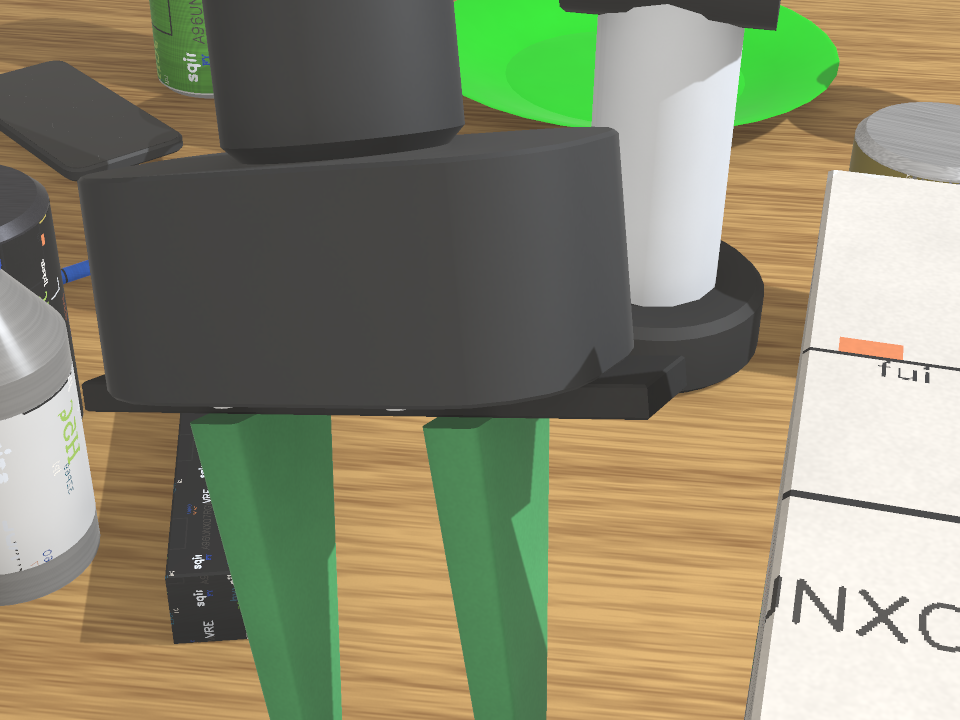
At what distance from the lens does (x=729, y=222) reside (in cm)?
80.9

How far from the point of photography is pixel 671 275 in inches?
25.98

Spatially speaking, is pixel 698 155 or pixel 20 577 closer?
pixel 20 577

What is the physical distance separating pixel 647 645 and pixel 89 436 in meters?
0.257

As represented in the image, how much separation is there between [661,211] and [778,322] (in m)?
0.115

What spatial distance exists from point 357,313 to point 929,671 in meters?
0.121

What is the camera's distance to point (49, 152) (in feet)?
2.792

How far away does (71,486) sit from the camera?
549mm

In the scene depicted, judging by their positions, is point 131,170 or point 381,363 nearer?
point 381,363

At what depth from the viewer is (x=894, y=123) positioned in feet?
2.143

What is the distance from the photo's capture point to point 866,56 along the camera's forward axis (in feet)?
3.303

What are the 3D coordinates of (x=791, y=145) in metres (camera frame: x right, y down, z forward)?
(0.183, -0.126, 0.890)

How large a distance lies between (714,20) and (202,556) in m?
0.286

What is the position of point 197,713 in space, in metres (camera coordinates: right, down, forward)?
(-0.095, 0.119, 0.511)

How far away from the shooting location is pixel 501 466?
0.859 ft

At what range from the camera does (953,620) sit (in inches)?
5.95

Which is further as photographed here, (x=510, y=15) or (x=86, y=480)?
(x=510, y=15)
